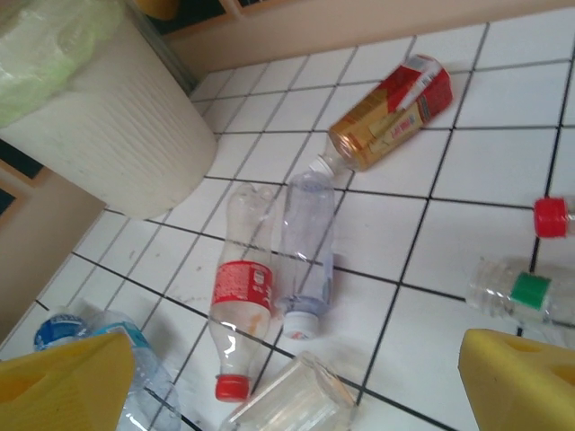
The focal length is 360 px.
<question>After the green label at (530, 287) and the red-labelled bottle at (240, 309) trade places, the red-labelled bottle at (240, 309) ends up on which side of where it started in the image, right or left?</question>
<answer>right</answer>
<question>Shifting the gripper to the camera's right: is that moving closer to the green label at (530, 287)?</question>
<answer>yes</answer>
